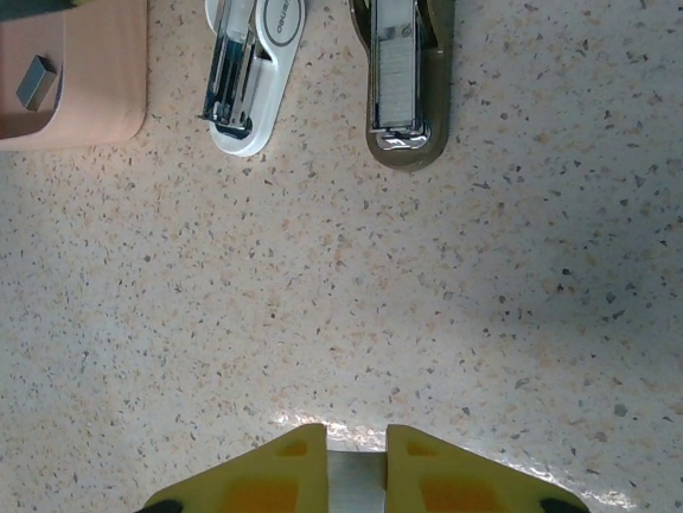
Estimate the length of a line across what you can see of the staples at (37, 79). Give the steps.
True size ~ 2.9 cm
Endpoints: (23, 106), (49, 58)
Size in the image = sqrt((49 - 23)**2 + (106 - 58)**2) = 55 px
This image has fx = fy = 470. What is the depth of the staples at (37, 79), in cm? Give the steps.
Distance from the camera = focal length * true size / size in the image = 470 * 2.9 / 55 = 24.8 cm
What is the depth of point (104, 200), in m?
0.234
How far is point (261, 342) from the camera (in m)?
0.195
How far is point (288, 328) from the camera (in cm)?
18.9
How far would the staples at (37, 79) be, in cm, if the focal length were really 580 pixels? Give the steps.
Distance from the camera = focal length * true size / size in the image = 580 * 2.9 / 55 = 30.6 cm
